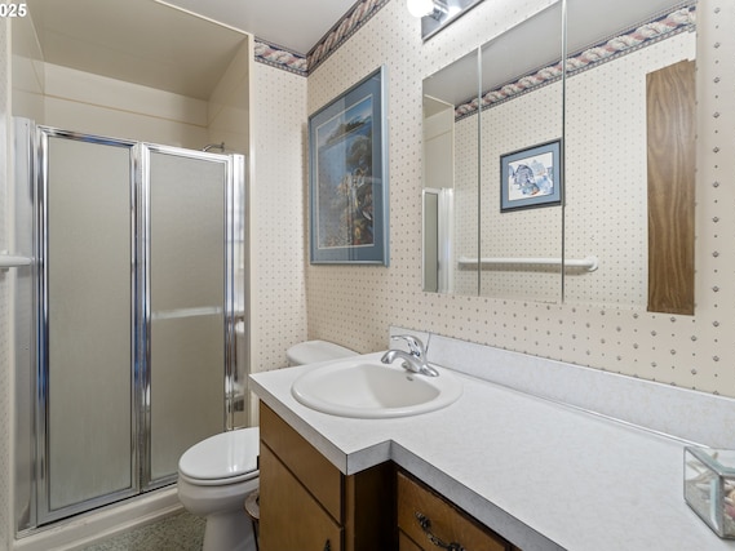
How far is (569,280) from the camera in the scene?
91cm

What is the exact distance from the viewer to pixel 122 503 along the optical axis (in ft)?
5.65

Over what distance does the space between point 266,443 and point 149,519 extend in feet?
3.81

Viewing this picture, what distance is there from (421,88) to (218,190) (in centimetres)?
119

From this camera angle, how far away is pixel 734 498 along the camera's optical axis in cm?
44

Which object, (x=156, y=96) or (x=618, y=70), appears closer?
(x=618, y=70)

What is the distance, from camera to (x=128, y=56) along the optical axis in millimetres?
2086

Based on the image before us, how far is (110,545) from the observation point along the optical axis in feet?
5.27

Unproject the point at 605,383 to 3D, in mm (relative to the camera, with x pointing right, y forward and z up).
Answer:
(543, 817, -248)

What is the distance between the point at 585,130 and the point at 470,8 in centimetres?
60

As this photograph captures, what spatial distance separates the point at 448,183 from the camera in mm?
1237

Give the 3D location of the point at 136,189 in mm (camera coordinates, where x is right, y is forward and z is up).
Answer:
(-1089, 1780, 409)

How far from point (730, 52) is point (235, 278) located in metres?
1.96

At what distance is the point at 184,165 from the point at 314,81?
0.83m

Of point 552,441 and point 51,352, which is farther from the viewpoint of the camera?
point 51,352

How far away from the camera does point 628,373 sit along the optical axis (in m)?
0.80

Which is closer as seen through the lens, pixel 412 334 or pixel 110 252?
pixel 412 334

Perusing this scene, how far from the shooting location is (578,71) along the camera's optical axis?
89cm

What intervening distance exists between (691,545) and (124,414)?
2053 mm

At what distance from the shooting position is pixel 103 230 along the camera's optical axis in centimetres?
172

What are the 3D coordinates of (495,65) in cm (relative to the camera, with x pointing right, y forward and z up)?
(38, 108, 63)

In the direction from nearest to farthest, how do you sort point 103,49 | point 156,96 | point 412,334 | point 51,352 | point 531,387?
point 531,387 → point 412,334 → point 51,352 → point 103,49 → point 156,96

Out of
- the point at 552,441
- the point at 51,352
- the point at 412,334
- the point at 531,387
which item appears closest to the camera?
the point at 552,441
